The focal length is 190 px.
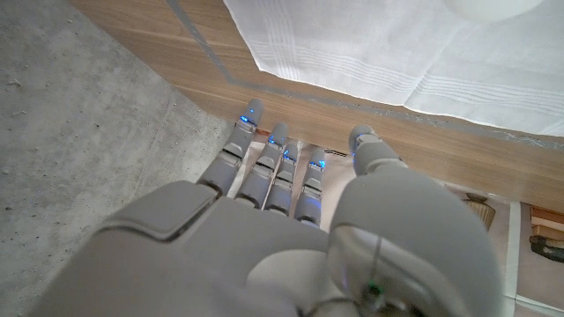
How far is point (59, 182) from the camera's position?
32.4 centimetres

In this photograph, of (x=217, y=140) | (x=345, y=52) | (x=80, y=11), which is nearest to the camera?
(x=345, y=52)

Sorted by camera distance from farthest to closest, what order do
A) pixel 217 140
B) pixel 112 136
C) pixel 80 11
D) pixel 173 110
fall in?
pixel 217 140, pixel 173 110, pixel 112 136, pixel 80 11

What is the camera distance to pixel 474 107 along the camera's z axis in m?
0.218

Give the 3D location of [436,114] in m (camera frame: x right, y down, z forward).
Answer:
(0.204, -0.059, 0.252)

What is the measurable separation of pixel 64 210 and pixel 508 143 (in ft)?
2.269

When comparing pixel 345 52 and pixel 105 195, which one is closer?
pixel 345 52

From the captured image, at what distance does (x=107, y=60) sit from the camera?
0.339 meters

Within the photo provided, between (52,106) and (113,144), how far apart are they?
0.098 m

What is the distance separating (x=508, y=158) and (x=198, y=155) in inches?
25.49

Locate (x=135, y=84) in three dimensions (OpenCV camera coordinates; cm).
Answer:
(-28.2, -14.3, 38.5)

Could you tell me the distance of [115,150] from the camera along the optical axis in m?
0.383

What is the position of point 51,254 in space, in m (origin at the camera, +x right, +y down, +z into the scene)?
(-0.393, 0.145, 0.339)

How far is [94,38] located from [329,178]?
531 mm

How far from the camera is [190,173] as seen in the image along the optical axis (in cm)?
56.6

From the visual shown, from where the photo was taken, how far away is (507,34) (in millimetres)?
144

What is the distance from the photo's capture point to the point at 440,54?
17.4 cm

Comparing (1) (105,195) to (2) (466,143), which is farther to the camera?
(1) (105,195)

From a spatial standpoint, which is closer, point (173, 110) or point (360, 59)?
point (360, 59)

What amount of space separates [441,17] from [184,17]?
25.9 cm

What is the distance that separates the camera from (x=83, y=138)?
1.107ft

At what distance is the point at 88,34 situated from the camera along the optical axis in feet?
1.009

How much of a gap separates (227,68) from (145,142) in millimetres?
261
